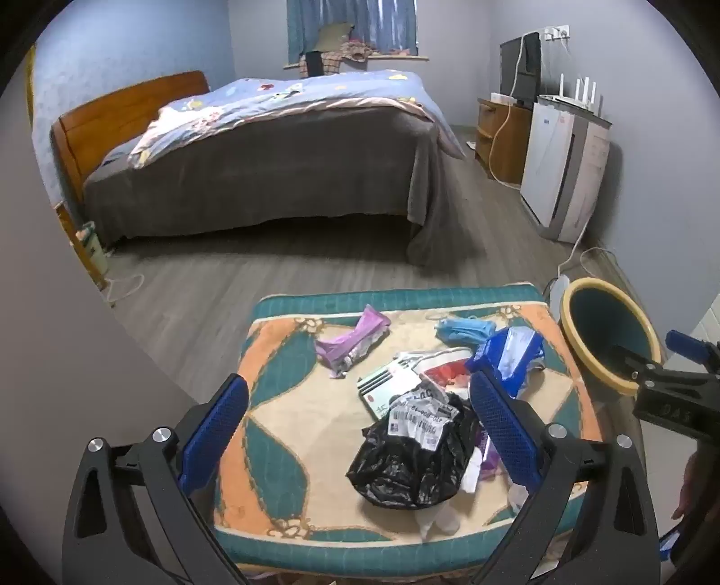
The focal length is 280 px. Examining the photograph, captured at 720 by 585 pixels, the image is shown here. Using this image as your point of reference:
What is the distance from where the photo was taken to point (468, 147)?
200.8 centimetres

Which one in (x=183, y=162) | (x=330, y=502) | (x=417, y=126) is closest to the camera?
(x=330, y=502)

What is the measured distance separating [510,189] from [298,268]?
4.228ft

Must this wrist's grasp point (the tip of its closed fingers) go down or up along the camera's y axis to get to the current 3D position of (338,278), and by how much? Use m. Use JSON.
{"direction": "up", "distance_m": 0.093}

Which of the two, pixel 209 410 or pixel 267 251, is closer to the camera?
pixel 209 410

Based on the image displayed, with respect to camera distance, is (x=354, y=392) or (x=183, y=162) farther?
(x=183, y=162)

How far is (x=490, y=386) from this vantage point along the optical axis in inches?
3.67

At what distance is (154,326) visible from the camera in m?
0.751

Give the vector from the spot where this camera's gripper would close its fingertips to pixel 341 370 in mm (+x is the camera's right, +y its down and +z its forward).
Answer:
(-25, 65, 239)

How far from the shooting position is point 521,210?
1.174 meters

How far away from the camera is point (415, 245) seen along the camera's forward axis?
0.868m

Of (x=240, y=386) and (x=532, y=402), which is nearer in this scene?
(x=240, y=386)

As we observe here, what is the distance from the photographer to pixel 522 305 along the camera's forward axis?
1.368 ft

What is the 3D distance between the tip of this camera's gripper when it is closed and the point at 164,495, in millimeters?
102

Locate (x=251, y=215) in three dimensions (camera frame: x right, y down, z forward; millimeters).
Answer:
(-402, -303, 935)

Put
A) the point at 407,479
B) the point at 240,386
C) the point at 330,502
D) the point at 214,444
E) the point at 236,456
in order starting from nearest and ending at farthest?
the point at 214,444, the point at 240,386, the point at 407,479, the point at 330,502, the point at 236,456

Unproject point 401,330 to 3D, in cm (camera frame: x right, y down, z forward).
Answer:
(6.2, 4.9, 41.3)

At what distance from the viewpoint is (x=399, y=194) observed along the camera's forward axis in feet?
2.557

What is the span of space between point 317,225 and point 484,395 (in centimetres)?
108.2

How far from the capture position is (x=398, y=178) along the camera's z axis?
0.749m

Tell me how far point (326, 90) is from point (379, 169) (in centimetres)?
34.1

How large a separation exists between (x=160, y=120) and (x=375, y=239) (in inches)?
67.19

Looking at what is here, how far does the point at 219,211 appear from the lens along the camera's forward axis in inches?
37.15

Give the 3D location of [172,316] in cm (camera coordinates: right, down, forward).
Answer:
(-63.6, 6.3, 78.2)

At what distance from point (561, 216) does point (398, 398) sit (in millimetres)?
1102

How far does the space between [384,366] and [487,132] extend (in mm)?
1709

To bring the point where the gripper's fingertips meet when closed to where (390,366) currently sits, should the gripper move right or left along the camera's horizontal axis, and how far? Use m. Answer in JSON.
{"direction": "right", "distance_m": 0.040}
